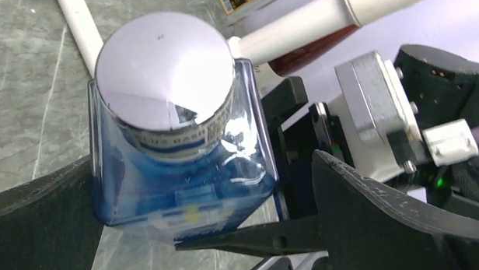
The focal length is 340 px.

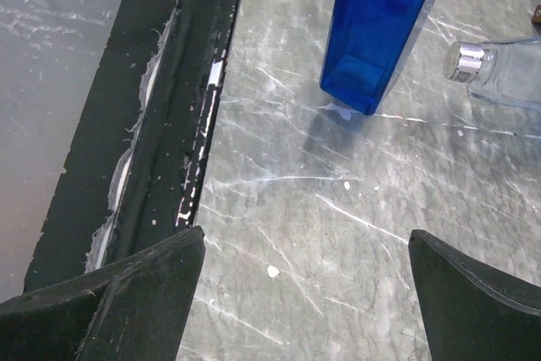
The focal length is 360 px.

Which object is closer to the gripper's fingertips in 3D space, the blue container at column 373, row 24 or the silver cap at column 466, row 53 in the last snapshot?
The blue container
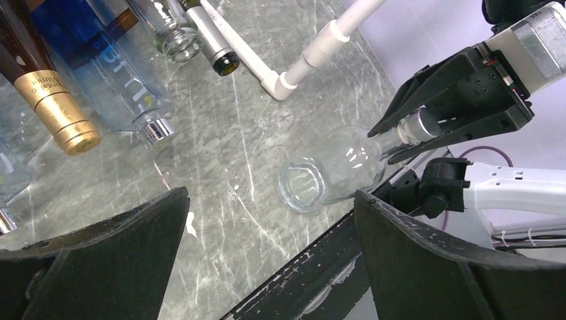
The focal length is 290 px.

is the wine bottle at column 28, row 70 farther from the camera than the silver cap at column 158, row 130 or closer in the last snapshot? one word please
Closer
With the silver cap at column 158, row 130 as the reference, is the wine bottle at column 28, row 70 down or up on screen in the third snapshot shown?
Up
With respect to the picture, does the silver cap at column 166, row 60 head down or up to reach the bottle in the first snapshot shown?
Down
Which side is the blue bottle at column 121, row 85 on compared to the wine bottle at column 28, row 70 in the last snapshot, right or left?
Right
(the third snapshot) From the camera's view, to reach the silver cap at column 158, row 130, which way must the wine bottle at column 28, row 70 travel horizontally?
Right
